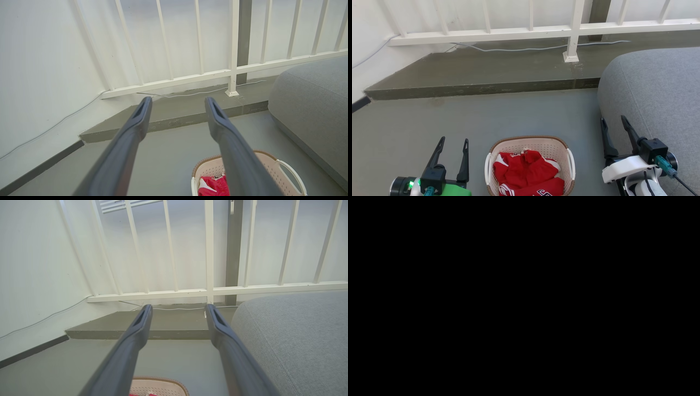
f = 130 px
closest to lens, the surface at <221, 185> or the surface at <147, 87> = the surface at <221, 185>
range to the clothing near <213, 185> = 42 centimetres
the basket near <271, 163> depth value = 42 centimetres
more distant: the surface at <120, 102> or the surface at <309, 85> = the surface at <120, 102>
depth to the surface at <88, 19> = 69 centimetres
sensor-to-surface at <28, 113> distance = 59 centimetres
range to the surface at <302, 185> = 32 centimetres
